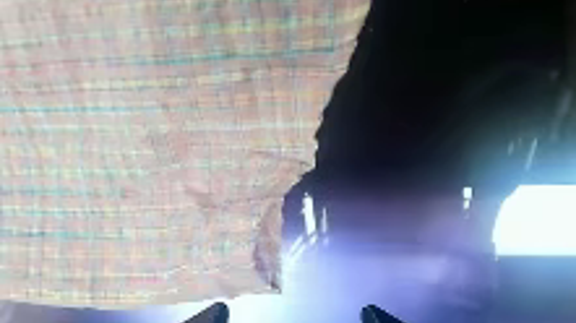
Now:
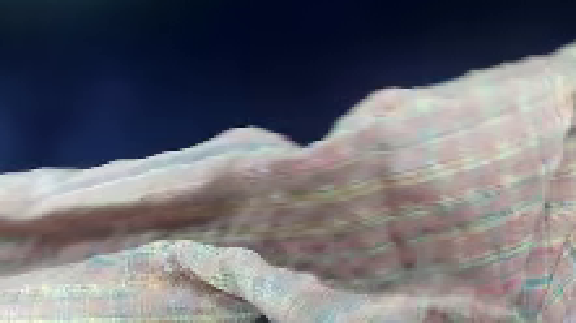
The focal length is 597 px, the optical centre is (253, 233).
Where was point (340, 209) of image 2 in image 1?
out of view
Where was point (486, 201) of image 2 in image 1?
out of view
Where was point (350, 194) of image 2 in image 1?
out of view
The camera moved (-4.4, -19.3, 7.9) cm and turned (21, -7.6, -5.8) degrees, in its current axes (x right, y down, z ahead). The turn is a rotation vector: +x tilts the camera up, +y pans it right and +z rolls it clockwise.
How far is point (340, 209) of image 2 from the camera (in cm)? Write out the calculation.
In image 1: out of view, so can't triangulate
Estimated depth ≈ 20.8 cm
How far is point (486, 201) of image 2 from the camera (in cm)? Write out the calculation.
In image 1: out of view, so can't triangulate
Estimated depth ≈ 19.6 cm
